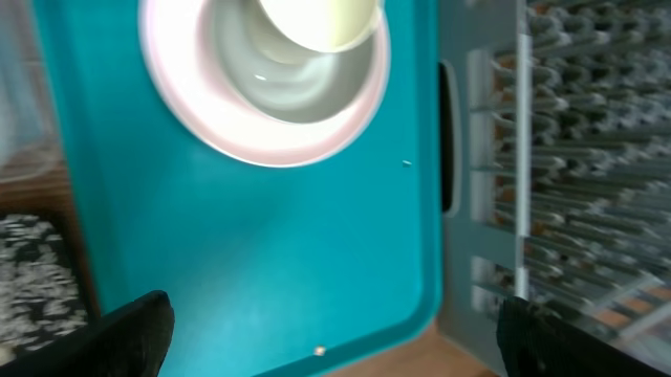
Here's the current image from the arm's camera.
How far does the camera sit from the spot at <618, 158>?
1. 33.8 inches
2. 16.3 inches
2

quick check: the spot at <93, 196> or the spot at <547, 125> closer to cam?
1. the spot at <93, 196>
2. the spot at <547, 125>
1

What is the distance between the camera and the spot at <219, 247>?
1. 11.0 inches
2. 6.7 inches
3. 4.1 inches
1

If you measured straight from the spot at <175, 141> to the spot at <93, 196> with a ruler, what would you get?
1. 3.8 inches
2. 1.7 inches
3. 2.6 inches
3

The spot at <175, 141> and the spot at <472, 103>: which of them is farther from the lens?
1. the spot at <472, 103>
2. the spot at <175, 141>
1

